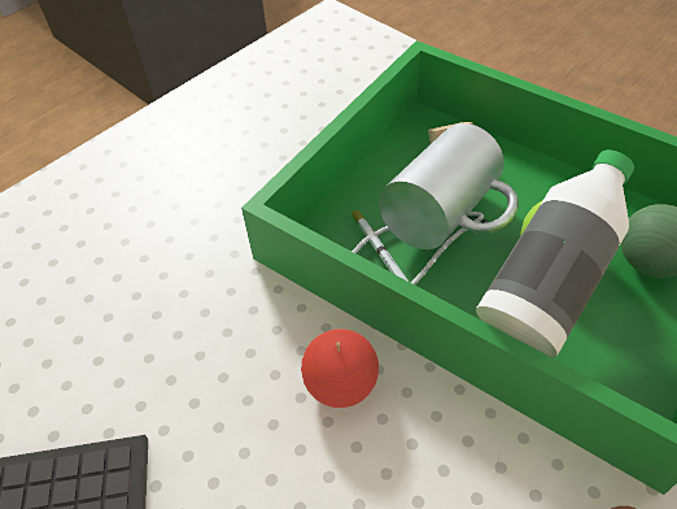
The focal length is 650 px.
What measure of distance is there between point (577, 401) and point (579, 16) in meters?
1.94

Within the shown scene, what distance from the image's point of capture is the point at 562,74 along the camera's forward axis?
74.49 inches

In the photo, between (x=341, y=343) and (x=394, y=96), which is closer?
(x=341, y=343)

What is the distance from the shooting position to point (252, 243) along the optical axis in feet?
2.00

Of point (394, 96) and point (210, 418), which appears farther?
point (394, 96)

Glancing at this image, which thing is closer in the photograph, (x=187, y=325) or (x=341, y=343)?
(x=341, y=343)

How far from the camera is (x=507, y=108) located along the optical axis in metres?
0.69

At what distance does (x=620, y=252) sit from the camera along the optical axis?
2.015 feet

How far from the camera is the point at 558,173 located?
2.234ft

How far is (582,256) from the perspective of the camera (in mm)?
471

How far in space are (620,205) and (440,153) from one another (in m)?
0.17

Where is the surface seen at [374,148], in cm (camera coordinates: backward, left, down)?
(-71.5, -4.0, -11.8)

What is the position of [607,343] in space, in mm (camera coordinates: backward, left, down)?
(-555, -234, 77)

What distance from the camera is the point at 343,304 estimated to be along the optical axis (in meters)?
0.58

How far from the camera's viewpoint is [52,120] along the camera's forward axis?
6.065 ft

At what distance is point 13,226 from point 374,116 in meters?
0.39

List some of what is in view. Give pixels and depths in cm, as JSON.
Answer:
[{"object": "mug", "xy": [446, 188], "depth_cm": 56.3}, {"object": "bottle", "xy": [560, 257], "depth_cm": 47.0}, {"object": "pencil", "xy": [378, 244], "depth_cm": 61.4}]

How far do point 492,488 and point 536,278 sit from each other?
0.16 metres
